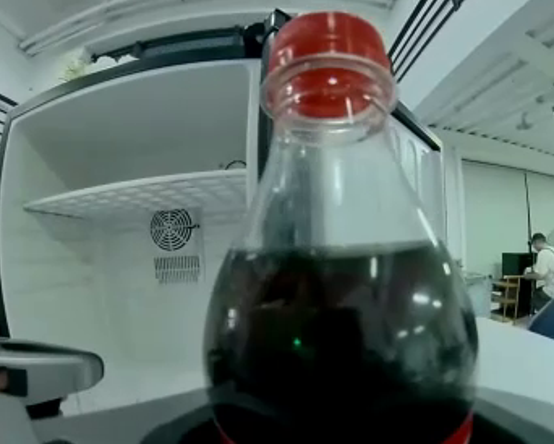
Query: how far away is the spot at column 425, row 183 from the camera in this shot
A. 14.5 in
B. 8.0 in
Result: A. 14.5 in
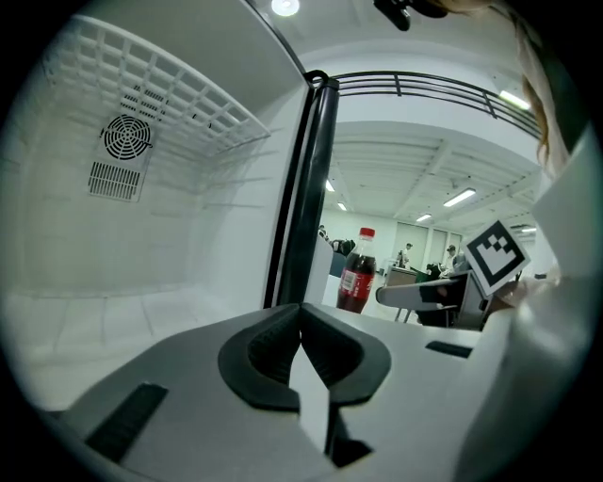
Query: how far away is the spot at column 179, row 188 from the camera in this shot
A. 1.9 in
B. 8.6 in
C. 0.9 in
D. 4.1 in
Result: B. 8.6 in
